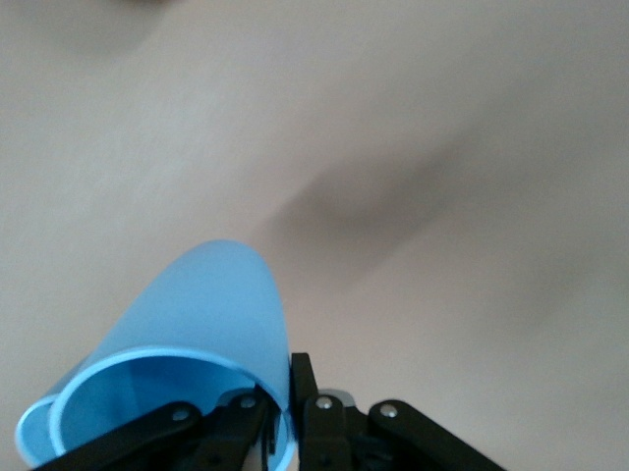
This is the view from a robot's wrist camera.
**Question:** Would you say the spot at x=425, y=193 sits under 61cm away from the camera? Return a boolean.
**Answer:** True

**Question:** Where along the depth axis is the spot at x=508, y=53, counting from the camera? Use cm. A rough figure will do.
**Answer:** About 32cm.

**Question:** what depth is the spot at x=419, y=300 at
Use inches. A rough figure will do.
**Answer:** About 15in.

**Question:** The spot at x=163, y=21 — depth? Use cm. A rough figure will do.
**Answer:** About 30cm.

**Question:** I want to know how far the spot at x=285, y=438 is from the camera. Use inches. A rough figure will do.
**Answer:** About 5in.

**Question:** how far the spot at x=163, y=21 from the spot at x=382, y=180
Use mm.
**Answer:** About 224mm.

